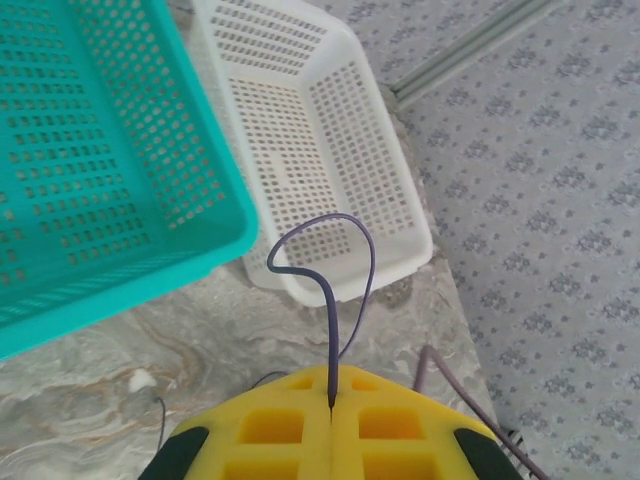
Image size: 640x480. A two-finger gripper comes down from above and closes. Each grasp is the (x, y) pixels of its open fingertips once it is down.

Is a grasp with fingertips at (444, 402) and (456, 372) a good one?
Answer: Yes

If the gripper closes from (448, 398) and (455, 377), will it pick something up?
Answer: Yes

